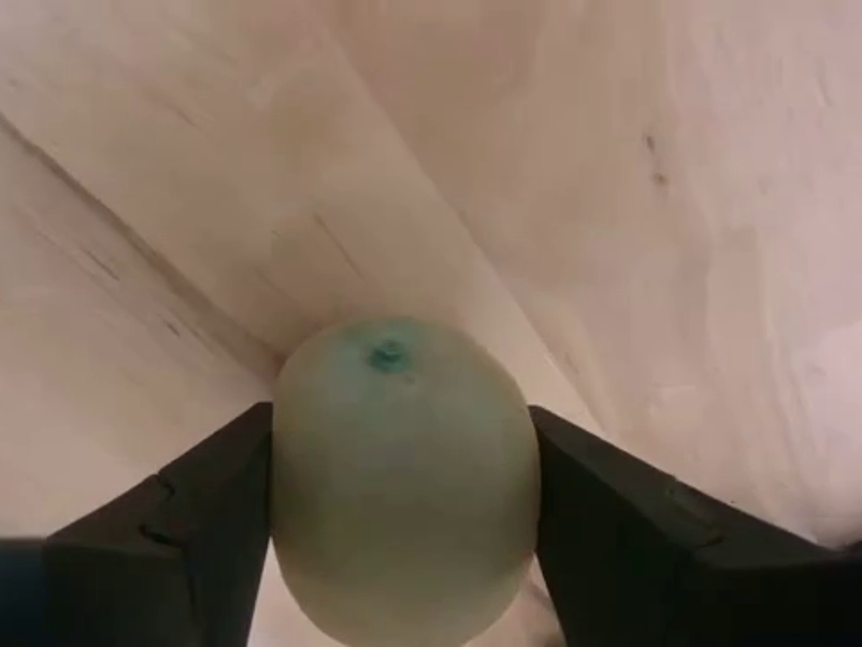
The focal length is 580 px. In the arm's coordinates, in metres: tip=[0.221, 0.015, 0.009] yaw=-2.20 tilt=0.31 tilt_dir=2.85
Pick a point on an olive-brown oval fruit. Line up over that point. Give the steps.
Olive-brown oval fruit: pixel (404, 477)
Going straight down, the gripper lands at: (409, 426)
Gap right in the image ≈ -0.006 m
Gap up in the image ≈ 0.014 m, ignoring height (the point only appears below the landing spot because of the viewpoint)
Image right, in the arm's axes = (cos(yaw), sin(yaw)) = (cos(-2.20), sin(-2.20)) = (-0.589, -0.808)
Image up, in the arm's axes = (-sin(yaw), cos(yaw)) = (0.808, -0.589)
Move = gap right × image right + gap up × image up = -0.006 × (-0.589, -0.808) + 0.014 × (0.808, -0.589) = (0.015, -0.003) m
New position = tip + move = (0.221, 0.015) + (0.015, -0.003) = (0.236, 0.012) m
Distance to move = √(0.015² + (-0.003)²) = 0.015 m
Lined up before moving (within 0.02 m)? 0.015 < 0.02, so yes
